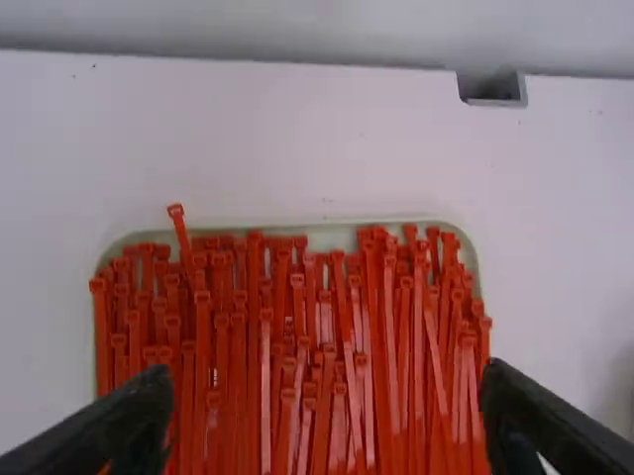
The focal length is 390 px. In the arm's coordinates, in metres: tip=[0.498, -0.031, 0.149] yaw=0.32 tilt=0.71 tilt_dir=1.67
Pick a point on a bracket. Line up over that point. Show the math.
Bracket: at (492, 86)
Going straight down, the gripper lands at: (281, 351)
Error right in the image ≈ 0.189 m
Error up in the image ≈ 0.231 m
Image right, in the arm's axes = (cos(yaw), sin(yaw)) = (cos(0.32), sin(0.32)) = (0.949, 0.315)
Image up, in the arm's axes = (-sin(yaw), cos(yaw)) = (-0.315, 0.949)
Move = error right * image right + error up * image up = 0.189 * (0.949, 0.315) + 0.231 * (-0.315, 0.949) = (0.107, 0.279) m
Goal = tip + move = (0.498, -0.031) + (0.107, 0.279) = (0.605, 0.248) m
Distance to move = sqrt(0.107^2 + 0.279^2) = 0.299 m
Lined up to begin with (within 0.02 m)? 0.299 >= 0.02, so no
